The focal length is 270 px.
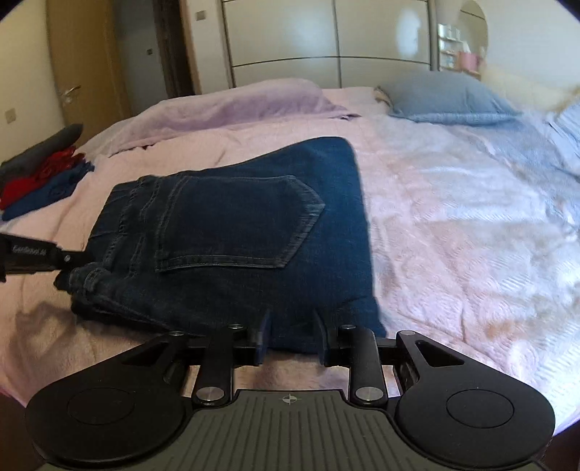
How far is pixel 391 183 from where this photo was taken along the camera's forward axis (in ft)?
1.17

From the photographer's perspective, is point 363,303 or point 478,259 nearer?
point 363,303

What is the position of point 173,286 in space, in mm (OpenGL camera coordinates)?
(-88, -27, -199)

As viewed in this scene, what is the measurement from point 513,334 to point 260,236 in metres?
0.22

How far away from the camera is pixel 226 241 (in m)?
0.22

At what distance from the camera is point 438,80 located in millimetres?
608

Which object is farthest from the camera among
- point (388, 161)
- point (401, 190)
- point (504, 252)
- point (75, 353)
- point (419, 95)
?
point (419, 95)

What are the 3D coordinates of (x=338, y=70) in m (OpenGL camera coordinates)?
(0.374, 1.298, -1.599)

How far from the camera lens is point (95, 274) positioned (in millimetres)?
197

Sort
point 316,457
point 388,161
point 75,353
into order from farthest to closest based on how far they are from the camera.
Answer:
point 388,161, point 75,353, point 316,457

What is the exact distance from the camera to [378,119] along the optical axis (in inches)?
24.97

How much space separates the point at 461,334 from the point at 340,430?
169 millimetres

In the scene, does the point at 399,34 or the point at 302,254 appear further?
the point at 399,34

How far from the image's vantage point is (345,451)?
0.133ft

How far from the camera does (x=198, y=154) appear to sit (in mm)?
579

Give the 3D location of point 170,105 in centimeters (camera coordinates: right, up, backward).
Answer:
(-37.3, 47.3, -72.6)

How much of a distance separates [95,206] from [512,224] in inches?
26.63

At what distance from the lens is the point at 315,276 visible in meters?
0.19

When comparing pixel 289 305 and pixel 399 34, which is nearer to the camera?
pixel 289 305

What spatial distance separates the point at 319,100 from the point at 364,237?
0.64 m

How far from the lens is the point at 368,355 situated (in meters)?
0.08

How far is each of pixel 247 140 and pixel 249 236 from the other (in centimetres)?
47.0

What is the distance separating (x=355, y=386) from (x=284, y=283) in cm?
13.2
